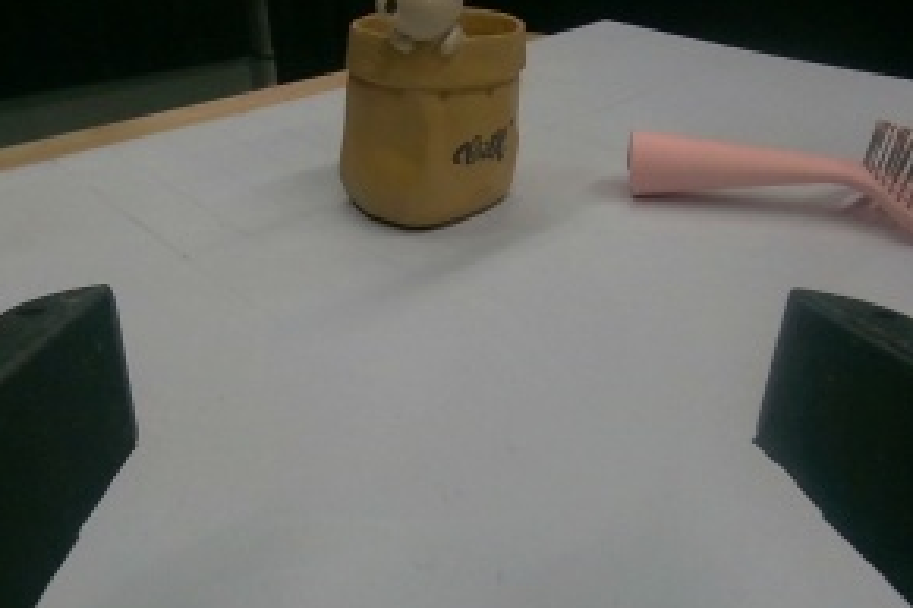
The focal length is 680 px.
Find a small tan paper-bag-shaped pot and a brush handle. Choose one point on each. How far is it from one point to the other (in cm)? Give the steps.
Small tan paper-bag-shaped pot: at (432, 102), depth ~ 26.9 cm
Brush handle: at (675, 162), depth ~ 31.8 cm
Gap in the image plane ~ 11.5 cm
Depth gap = 31.8 - 26.9 = 4.9 cm
Total distance = sqrt(gap in the image plane**2 + depth gap**2) = sqrt(11.5**2 + 4.9**2) = 12.5 cm
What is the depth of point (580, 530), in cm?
17.0
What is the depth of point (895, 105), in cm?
44.6
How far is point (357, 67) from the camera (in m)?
0.279
